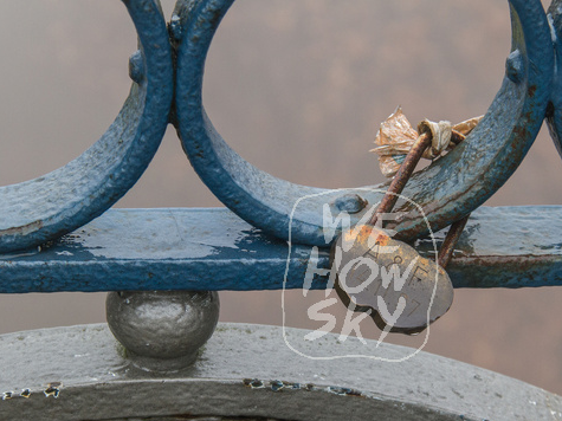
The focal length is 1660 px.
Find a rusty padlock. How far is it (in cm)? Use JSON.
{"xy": [393, 266], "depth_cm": 66.7}
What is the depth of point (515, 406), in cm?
78.3
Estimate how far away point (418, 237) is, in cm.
68.6
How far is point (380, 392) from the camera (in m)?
0.74
